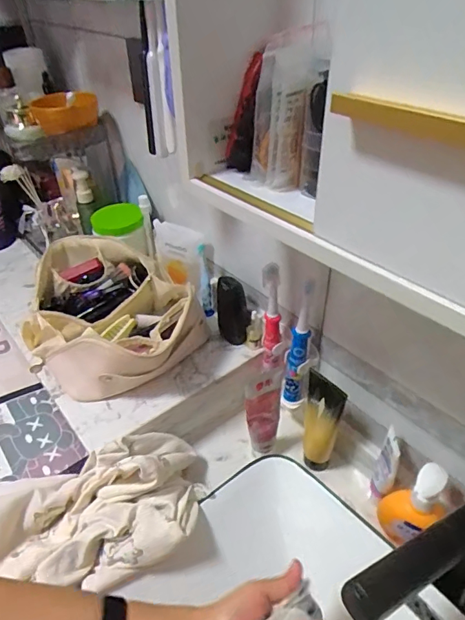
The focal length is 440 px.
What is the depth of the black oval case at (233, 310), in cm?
66.8
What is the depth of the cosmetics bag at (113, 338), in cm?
67.8
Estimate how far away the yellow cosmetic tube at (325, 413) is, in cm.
59.2
